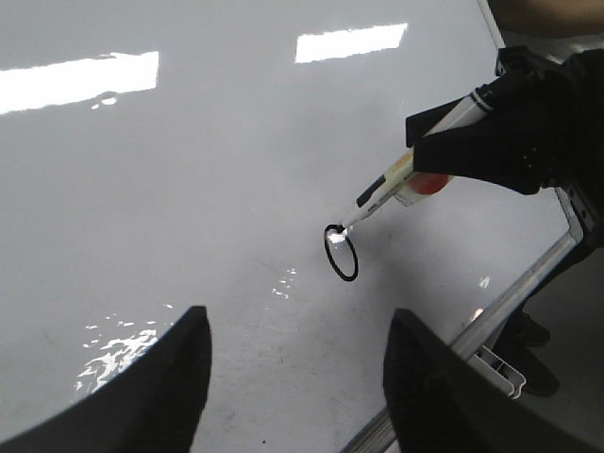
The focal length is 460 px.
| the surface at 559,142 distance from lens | 245 millimetres |
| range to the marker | 298 millimetres |
